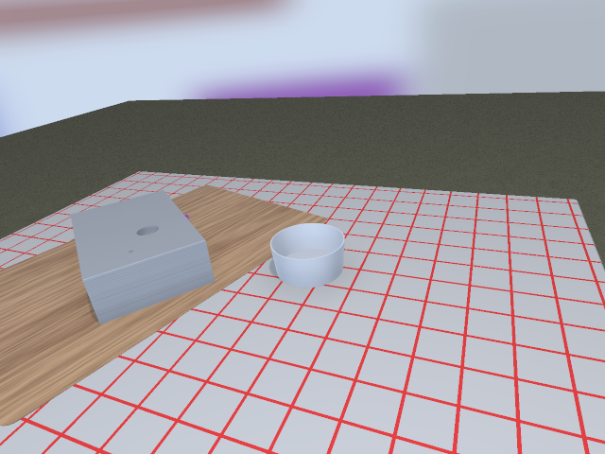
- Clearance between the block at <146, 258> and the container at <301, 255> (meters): 0.07 meters
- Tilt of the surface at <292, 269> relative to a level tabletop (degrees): 85°
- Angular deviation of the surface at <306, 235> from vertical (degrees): 5°
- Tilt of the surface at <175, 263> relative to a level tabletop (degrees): 90°
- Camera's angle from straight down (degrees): 63°
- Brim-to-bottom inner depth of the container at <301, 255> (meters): 0.03 meters
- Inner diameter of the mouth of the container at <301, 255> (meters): 0.08 meters
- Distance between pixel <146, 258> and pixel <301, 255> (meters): 0.18 meters
